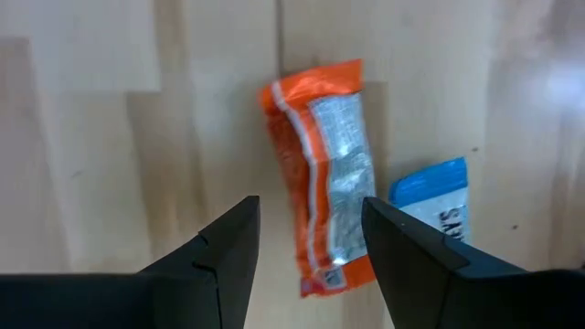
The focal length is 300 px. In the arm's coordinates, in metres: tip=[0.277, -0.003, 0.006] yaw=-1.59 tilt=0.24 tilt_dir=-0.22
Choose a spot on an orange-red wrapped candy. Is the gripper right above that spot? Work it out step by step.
Orange-red wrapped candy: pixel (320, 183)
Going straight down, the gripper lands at: (319, 213)
Error right in the picture ≈ 0.000 m
Error up in the picture ≈ 0.012 m
Picture right, in the arm's axes = (cos(yaw), sin(yaw)) = (cos(-1.59), sin(-1.59)) = (-0.019, -1.000)
Picture up, in the arm's axes = (-sin(yaw), cos(yaw)) = (1.000, -0.019)
Move = error right * picture right + error up * picture up = 0.000 * (-0.019, -1.000) + 0.012 * (1.000, -0.019) = (0.012, 0.000) m
New position = tip + move = (0.277, -0.003) + (0.012, 0.000) = (0.289, -0.003) m
Distance to move = sqrt(0.012^2 + 0.000^2) = 0.012 m
Lined up (within 0.02 m)? 0.012 < 0.02, so yes
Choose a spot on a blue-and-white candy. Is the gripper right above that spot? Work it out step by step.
Blue-and-white candy: pixel (434, 206)
Going straight down, the gripper lands at: (319, 213)
Error right in the picture ≈ 0.045 m
Error up in the picture ≈ 0.001 m
Picture right, in the arm's axes = (cos(yaw), sin(yaw)) = (cos(-1.59), sin(-1.59)) = (-0.019, -1.000)
Picture up, in the arm's axes = (-sin(yaw), cos(yaw)) = (1.000, -0.019)
Move = error right * picture right + error up * picture up = 0.045 * (-0.019, -1.000) + 0.001 * (1.000, -0.019) = (0.000, -0.045) m
New position = tip + move = (0.277, -0.003) + (0.000, -0.045) = (0.277, -0.048) m
Distance to move = sqrt(0.000^2 + (-0.045)^2) = 0.045 m
Lined up (within 0.02 m)? 0.045 >= 0.02, so no
